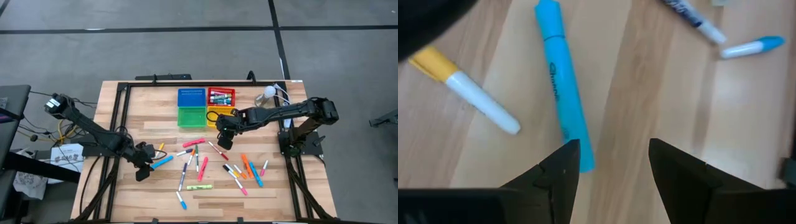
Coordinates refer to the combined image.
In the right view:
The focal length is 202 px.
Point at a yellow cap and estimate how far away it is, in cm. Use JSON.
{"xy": [435, 63], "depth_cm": 11.6}
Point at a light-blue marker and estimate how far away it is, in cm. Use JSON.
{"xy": [561, 81], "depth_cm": 13.5}
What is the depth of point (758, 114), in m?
0.218
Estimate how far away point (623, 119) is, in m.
0.165
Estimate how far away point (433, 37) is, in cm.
12.5
